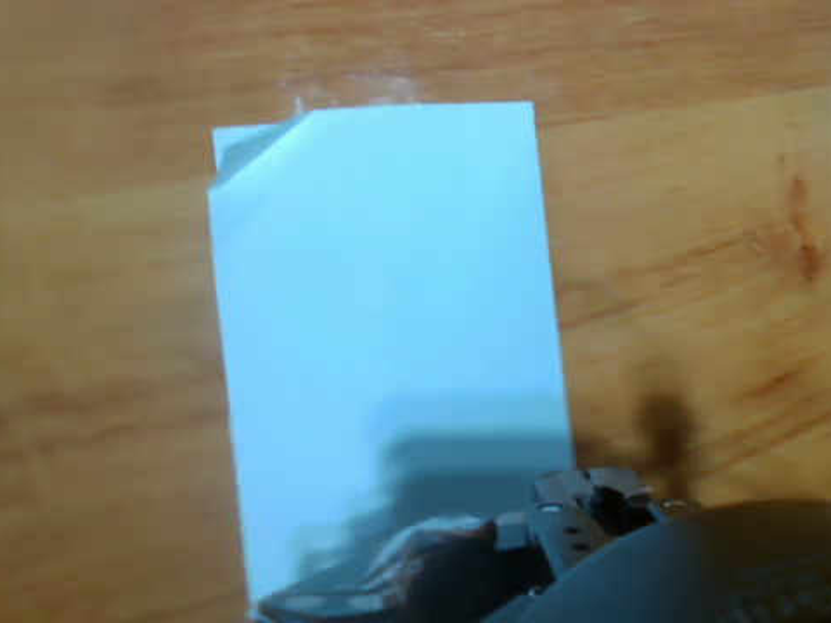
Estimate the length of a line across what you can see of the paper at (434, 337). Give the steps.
Real size ≈ 15.1 cm
Opposite edges: (226, 362), (554, 324)
Size in pixels = √((554 − 226)² + (362 − 324)²) = 330 px
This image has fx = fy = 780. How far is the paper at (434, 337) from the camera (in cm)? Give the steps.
Distance = focal length × real size / size in pixels = 780 × 15.1 / 330 = 35.7 cm
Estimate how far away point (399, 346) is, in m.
0.359
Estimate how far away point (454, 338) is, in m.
0.361
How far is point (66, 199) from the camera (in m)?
0.350
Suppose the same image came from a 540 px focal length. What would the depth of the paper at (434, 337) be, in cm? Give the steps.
Distance = focal length × real size / size in pixels = 540 × 15.1 / 330 = 24.7 cm
